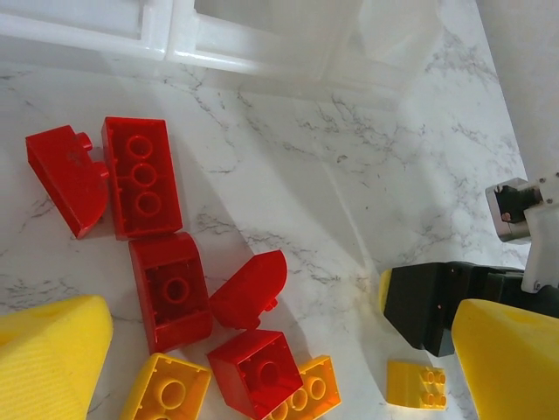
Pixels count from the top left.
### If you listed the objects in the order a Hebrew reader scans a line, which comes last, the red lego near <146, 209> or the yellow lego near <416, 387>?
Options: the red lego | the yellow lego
the red lego

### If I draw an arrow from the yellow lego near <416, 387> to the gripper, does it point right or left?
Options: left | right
left

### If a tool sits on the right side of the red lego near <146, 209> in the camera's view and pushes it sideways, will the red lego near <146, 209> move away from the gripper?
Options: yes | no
yes

